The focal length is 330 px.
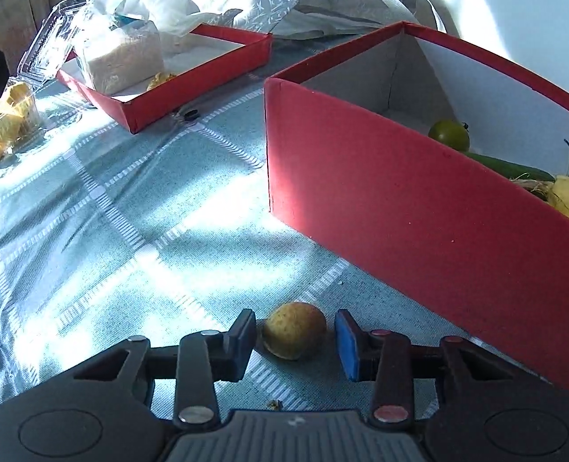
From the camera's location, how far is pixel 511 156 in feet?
0.788

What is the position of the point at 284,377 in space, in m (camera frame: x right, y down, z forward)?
(0.000, 0.071, 0.151)

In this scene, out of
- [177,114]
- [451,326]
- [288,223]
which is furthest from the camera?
[177,114]

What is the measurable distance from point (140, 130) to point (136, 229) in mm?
123

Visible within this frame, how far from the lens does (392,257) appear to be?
0.164 metres

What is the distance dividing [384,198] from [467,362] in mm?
85

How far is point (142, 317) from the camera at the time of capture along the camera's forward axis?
170 millimetres

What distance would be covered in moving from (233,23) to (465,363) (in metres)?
0.467

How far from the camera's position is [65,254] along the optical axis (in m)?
0.197

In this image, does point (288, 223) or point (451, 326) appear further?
point (288, 223)

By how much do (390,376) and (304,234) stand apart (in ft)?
0.453

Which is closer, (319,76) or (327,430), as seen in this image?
(327,430)

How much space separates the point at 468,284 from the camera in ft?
0.453

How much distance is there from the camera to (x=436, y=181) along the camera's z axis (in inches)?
4.70

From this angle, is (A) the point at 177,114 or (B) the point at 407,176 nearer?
(B) the point at 407,176

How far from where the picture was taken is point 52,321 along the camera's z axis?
16.5cm

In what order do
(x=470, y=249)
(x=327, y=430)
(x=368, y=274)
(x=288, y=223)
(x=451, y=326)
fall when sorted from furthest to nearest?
(x=288, y=223) > (x=368, y=274) > (x=451, y=326) > (x=470, y=249) > (x=327, y=430)

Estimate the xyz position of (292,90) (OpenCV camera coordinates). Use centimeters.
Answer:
(0.3, -6.3, 14.0)

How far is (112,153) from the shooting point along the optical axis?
262 mm

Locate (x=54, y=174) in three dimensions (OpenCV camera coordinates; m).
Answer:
(-0.214, -0.053, 0.253)

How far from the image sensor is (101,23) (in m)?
0.287

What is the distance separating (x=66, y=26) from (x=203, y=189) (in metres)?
0.377

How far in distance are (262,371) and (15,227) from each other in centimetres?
23.7
